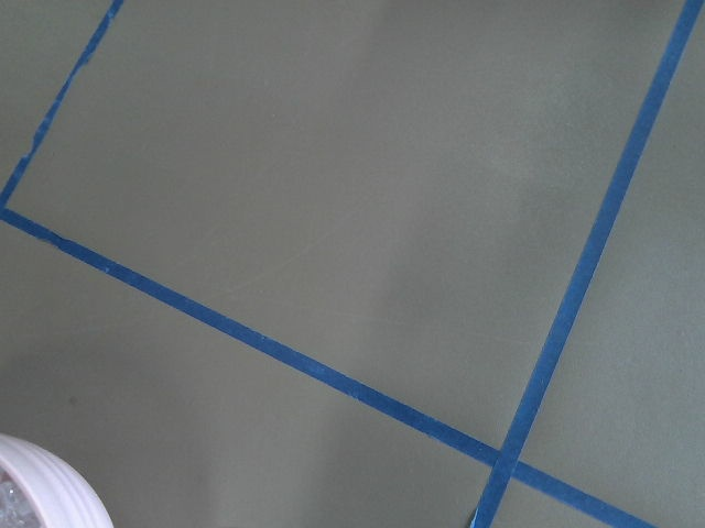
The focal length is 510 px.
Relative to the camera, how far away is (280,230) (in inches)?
13.29

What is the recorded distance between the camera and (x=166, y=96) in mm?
379

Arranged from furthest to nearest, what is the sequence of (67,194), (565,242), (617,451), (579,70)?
(67,194), (579,70), (565,242), (617,451)

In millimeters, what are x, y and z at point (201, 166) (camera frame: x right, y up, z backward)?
(-108, 68, -360)

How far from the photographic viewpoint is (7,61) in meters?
0.42

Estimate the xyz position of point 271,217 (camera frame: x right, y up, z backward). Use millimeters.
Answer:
(-55, 30, -341)

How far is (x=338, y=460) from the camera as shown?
29.8cm

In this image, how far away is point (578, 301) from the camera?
29.3 cm

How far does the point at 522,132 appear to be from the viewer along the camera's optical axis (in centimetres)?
32.1

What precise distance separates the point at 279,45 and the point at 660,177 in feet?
0.88

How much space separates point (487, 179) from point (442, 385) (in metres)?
0.13

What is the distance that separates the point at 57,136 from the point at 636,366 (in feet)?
1.40

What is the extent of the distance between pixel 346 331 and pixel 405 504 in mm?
103

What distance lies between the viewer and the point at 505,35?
1.109 ft

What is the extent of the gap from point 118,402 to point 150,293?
2.89 inches

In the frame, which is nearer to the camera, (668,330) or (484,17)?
(668,330)

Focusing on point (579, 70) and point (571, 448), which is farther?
point (579, 70)

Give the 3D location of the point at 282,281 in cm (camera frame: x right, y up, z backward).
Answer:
(-4.6, -1.2, -33.0)

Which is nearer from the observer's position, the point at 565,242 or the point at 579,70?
the point at 565,242

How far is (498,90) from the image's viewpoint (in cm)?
33.0

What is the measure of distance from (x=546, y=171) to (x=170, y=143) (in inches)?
10.21

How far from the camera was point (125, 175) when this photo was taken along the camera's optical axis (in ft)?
1.21

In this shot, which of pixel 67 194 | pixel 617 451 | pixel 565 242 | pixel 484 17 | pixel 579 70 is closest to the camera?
pixel 617 451
